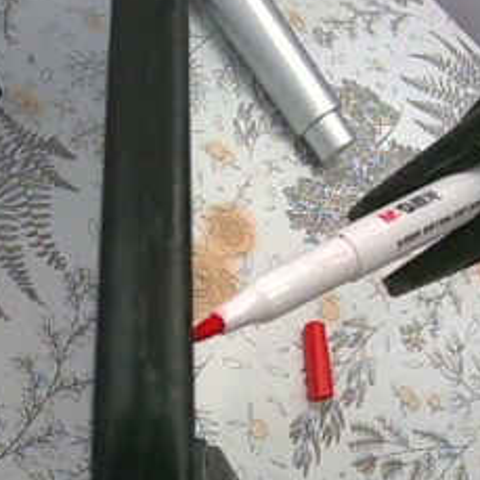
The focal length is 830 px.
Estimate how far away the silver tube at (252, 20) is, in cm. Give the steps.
Actual span ~ 3.0 cm
Edge pixels: (229, 36), (275, 7)
Apparent span = sqrt((275 - 229)**2 + (36 - 7)**2) = 54 px
Depth = focal length * actual span / apparent span = 830 * 3.0 / 54 = 46.1 cm
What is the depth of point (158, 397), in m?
0.07
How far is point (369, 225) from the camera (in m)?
0.15
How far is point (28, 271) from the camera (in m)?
0.36
